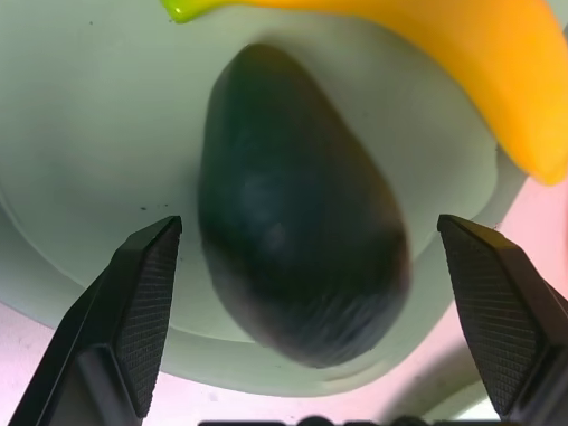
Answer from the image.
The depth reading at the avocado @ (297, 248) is ten centimetres.
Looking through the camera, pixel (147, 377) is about nine centimetres away.
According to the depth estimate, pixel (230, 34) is fourteen centimetres from the camera.
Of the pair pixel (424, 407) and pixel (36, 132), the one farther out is pixel (424, 407).
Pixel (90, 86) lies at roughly fourteen centimetres from the camera.
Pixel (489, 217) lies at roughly eighteen centimetres from the camera.
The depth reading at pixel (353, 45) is fifteen centimetres.
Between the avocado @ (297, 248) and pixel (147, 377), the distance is four centimetres.
